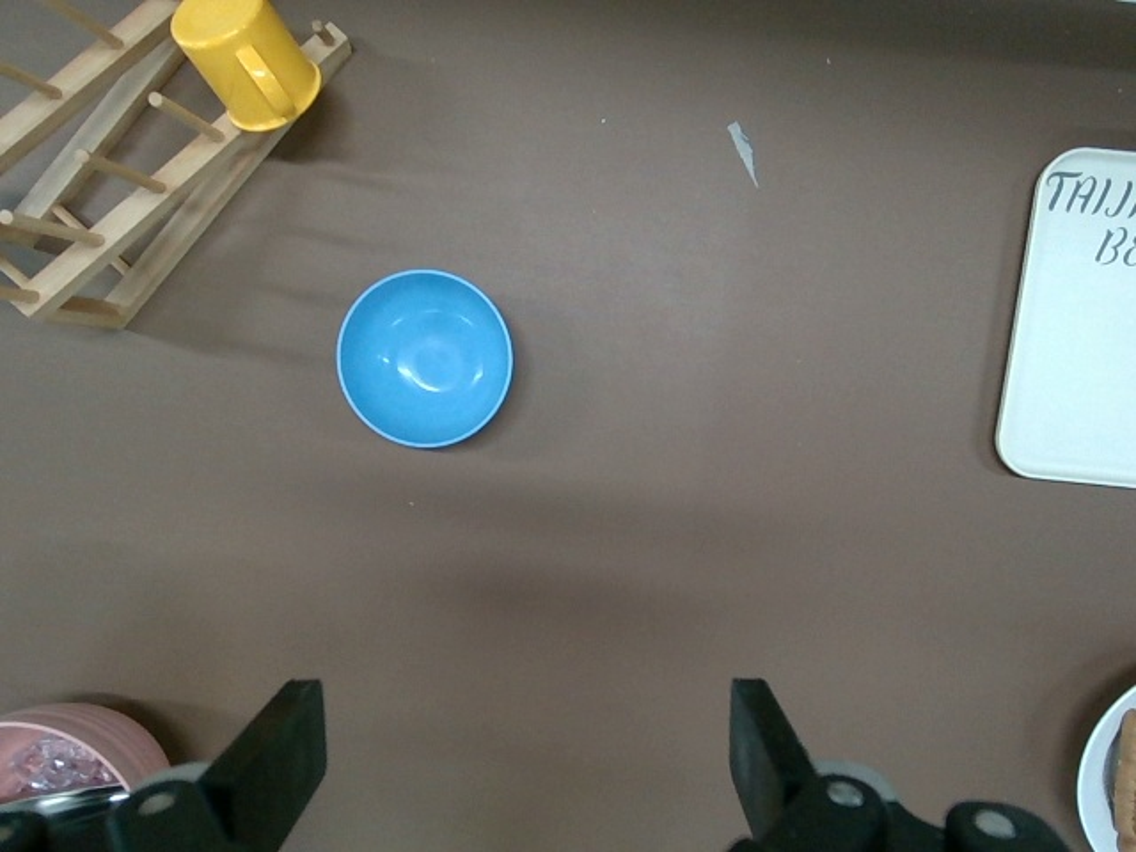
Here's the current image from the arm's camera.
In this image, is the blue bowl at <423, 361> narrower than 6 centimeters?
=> No.
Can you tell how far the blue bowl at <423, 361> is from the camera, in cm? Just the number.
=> 55.9
